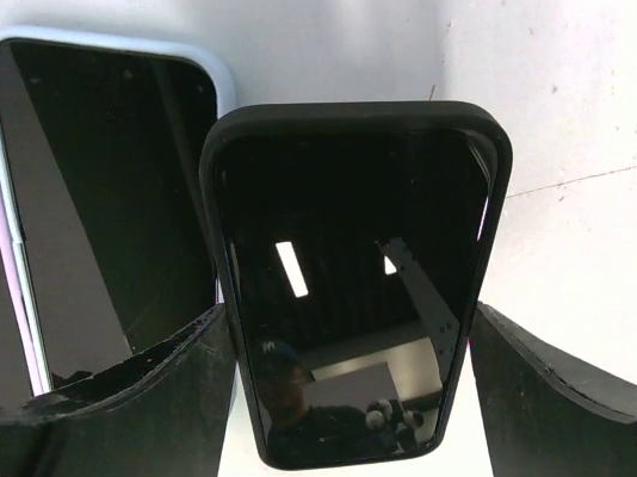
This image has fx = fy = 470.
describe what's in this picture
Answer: Two dark gripper fingers hold a glossy black phone-like object with reflections on its face, above a scuffed white surface where another dark rectangular device with a pale edge lies at the left.
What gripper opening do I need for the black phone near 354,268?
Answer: Close to 8 centimeters.
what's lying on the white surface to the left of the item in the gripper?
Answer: A dark, phone-like rectangle with a pale blue and pink edge is lying there.
